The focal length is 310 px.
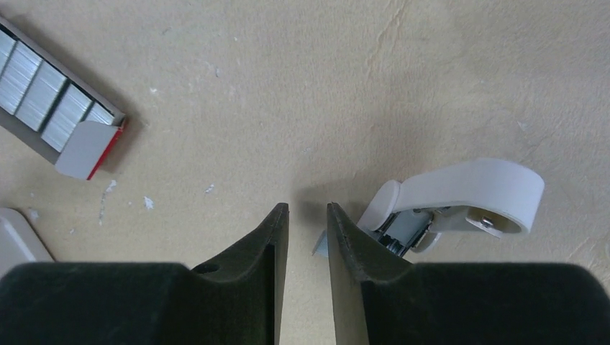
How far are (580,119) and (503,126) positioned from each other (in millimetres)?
33

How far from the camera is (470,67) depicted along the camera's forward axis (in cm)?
13.7

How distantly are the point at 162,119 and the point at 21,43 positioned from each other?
0.224ft

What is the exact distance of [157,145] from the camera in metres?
0.159

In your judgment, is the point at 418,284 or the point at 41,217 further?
the point at 41,217

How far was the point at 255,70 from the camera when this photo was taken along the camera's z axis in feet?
0.473

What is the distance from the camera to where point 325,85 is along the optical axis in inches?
5.67

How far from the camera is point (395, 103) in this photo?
0.472 feet

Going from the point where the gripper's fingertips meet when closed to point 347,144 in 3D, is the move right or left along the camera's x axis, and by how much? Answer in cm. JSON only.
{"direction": "right", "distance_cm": 1.9}

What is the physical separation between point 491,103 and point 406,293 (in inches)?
5.14

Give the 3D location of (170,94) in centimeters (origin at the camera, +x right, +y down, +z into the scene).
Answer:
(-6.8, -4.0, 15.1)

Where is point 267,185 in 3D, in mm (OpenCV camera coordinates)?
(-22, 4, 161)

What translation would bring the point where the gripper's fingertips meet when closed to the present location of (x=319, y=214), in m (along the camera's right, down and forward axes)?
(0.006, 0.004, 0.014)

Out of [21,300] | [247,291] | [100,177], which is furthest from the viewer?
[100,177]

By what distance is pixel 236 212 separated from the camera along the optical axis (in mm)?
167

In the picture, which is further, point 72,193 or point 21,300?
point 72,193

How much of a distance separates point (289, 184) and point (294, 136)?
0.081ft

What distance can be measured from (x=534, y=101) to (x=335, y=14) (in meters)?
0.097

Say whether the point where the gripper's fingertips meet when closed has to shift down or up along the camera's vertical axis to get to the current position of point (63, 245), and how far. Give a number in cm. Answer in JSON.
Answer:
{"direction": "down", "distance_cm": 2.5}

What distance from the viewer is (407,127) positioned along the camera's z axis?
0.147m

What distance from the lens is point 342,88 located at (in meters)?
0.144

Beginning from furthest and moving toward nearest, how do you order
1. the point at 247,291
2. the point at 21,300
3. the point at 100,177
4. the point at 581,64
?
1. the point at 100,177
2. the point at 581,64
3. the point at 247,291
4. the point at 21,300

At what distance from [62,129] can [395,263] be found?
168 millimetres

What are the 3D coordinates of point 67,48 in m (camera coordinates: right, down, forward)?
(-0.116, -0.062, 0.147)

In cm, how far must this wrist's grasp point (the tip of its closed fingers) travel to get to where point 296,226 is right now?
2.1

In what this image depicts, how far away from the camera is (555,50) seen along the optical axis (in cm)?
13.2

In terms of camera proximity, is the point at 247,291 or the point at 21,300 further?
the point at 247,291
